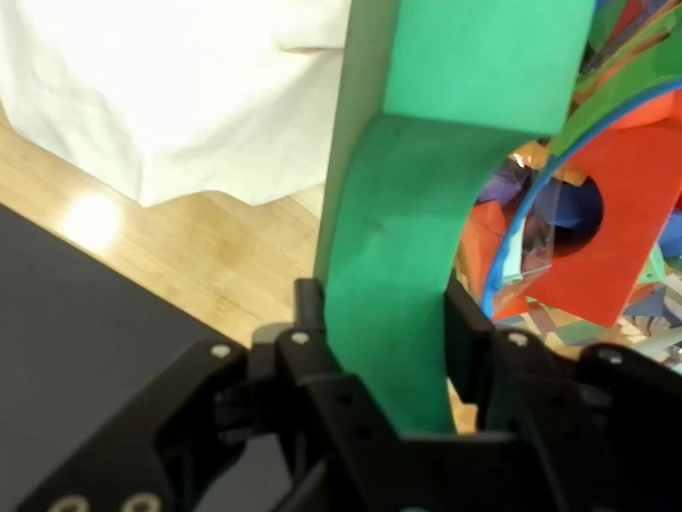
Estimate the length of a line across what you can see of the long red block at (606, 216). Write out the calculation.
Actual size ≈ 15.1 cm
Edge pixels: (564, 310), (649, 124)
Size in pixels = sqrt((649 - 564)^2 + (310 - 124)^2) = 205 px
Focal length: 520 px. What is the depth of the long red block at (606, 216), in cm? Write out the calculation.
Distance from the camera = focal length * actual size / size in pixels = 520 * 15.1 / 205 = 38.3 cm
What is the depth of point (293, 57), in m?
0.431
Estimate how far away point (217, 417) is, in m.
0.113
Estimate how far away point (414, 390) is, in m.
0.156
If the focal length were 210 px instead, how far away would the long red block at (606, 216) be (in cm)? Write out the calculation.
Distance from the camera = focal length * actual size / size in pixels = 210 * 15.1 / 205 = 15.5 cm
